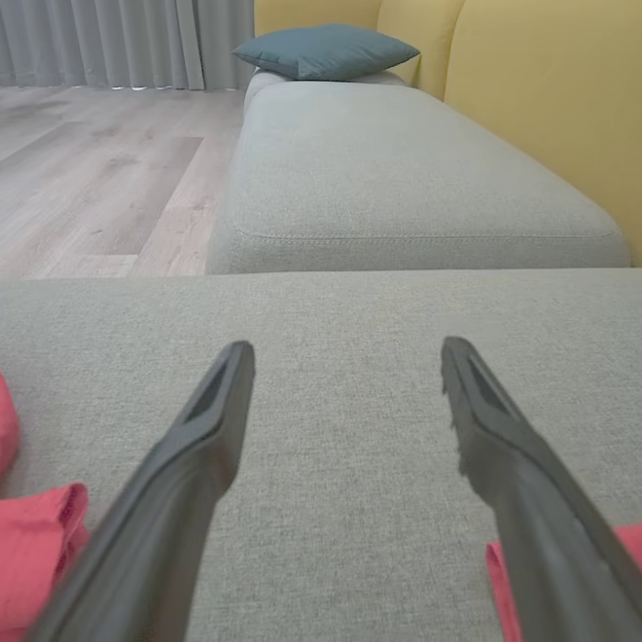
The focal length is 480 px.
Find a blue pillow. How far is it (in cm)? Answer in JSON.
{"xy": [325, 48], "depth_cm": 152.2}
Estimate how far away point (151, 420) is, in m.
0.251
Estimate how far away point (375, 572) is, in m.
0.187
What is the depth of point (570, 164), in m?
0.819
